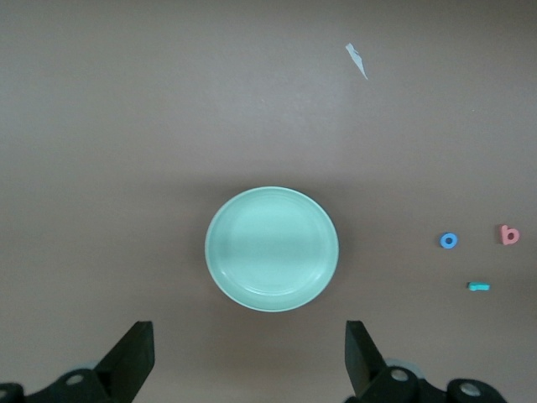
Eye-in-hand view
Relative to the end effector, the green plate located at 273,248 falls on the right.
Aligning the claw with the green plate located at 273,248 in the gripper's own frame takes 1 cm right and 4 cm down.
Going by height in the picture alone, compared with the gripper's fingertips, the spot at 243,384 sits lower.
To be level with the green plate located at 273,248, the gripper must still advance 35 cm.
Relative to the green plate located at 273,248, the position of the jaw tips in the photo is lower.
